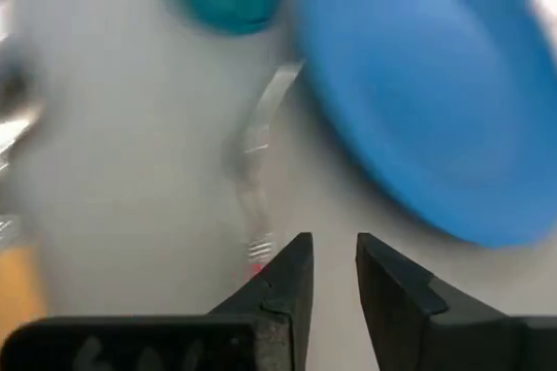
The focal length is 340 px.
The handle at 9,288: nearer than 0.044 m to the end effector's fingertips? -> no
